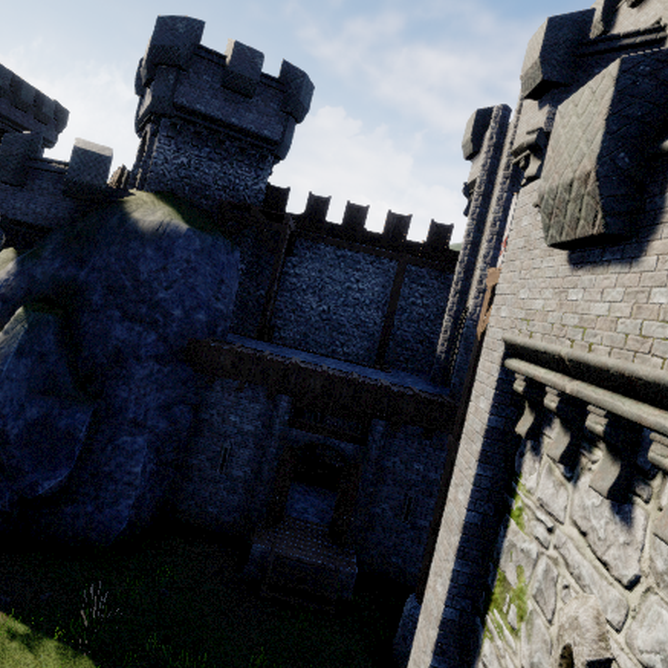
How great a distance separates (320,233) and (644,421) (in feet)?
62.0

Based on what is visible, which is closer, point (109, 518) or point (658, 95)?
point (658, 95)

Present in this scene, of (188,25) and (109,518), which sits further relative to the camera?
(188,25)

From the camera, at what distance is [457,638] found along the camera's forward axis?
323 inches

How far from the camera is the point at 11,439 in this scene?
42.2ft

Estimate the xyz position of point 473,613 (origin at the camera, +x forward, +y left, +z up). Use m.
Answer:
(8.17, -2.06, -4.18)

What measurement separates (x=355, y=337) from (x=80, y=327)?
11.9 metres

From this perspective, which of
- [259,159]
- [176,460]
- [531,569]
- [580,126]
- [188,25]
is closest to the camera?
[580,126]

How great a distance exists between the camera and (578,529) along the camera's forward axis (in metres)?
5.98

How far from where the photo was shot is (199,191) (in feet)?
63.9

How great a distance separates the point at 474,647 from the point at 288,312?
16.3m

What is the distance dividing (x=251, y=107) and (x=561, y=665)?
64.5 feet

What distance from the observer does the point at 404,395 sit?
52.4 ft

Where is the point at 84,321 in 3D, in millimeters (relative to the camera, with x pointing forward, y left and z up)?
(15011, 7966, 427)

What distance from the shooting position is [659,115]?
16.2 ft

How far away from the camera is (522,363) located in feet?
24.1

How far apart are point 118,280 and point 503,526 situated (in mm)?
13257

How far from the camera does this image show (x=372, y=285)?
22627mm

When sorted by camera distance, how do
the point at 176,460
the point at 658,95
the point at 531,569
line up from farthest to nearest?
the point at 176,460, the point at 531,569, the point at 658,95

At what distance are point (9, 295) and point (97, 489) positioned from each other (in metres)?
6.87

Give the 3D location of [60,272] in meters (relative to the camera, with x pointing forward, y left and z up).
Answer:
(15.53, 9.19, 2.07)

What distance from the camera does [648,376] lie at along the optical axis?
4.38 m

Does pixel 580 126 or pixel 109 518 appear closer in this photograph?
pixel 580 126
